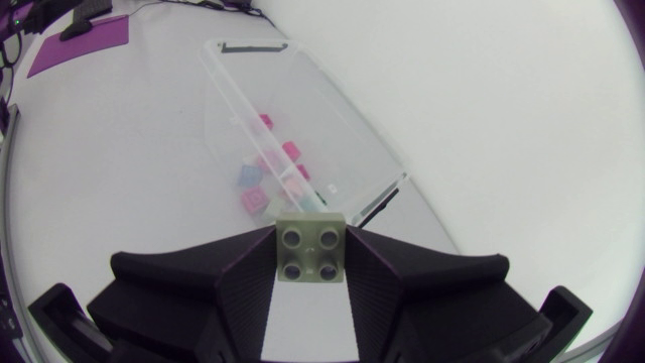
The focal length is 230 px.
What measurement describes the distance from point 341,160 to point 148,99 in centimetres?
38.4

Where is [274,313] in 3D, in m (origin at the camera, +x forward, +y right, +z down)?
(0.266, -0.053, 0.195)

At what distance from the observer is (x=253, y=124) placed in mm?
201

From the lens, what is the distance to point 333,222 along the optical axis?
3.74 inches

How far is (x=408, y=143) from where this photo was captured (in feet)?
1.913

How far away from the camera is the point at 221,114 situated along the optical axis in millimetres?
265

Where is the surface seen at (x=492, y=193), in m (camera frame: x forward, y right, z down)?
(0.444, 0.447, 0.058)

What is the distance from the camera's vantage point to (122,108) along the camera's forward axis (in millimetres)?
306

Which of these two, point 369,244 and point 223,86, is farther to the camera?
point 223,86

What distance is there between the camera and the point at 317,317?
28.8 cm

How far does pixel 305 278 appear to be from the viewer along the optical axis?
0.095m

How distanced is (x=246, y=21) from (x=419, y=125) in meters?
0.714

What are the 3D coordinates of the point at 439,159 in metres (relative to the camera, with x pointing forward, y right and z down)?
(0.532, 0.328, -0.026)

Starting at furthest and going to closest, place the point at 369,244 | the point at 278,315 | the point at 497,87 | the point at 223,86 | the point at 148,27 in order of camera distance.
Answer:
the point at 148,27, the point at 497,87, the point at 278,315, the point at 223,86, the point at 369,244

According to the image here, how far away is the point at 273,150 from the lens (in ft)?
0.633

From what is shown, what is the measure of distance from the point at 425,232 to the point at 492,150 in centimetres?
26.3

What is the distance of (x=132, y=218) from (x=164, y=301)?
0.299 meters

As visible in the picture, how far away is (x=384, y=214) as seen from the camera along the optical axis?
18.67 inches

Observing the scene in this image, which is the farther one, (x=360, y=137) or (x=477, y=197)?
(x=477, y=197)

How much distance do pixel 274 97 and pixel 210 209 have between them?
0.779ft

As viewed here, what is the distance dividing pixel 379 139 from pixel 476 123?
12.67 inches

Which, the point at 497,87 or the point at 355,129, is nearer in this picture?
the point at 355,129

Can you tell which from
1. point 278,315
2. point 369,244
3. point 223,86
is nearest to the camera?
point 369,244
